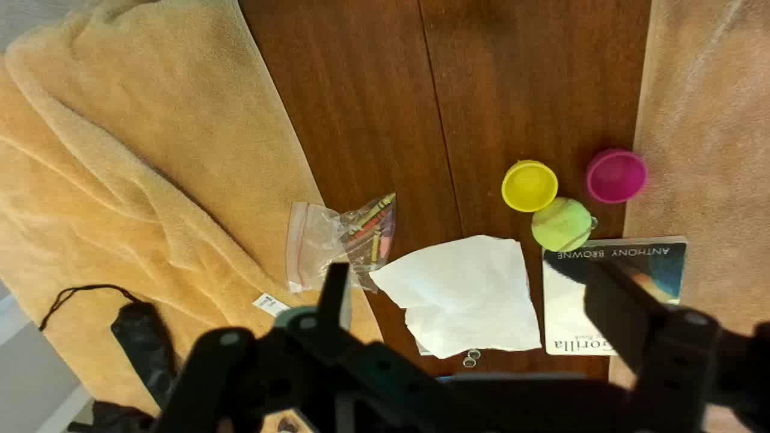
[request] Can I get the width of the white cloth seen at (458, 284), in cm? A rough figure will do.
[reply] 17 centimeters
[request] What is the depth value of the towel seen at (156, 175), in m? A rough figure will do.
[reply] 0.57 meters
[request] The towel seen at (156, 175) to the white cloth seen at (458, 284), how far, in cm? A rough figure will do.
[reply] 42 centimeters
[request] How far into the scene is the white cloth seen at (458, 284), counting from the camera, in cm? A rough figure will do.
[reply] 59 centimeters
